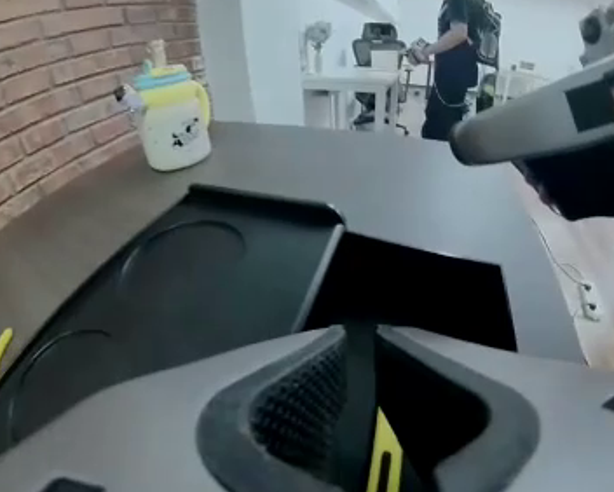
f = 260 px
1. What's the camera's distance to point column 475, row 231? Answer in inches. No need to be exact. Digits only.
10
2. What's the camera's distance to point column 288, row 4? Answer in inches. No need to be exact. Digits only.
32
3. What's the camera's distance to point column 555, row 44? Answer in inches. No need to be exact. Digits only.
111
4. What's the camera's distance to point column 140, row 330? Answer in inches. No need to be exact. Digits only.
5
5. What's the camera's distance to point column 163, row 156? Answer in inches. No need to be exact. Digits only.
16
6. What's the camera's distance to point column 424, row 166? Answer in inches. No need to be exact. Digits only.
15
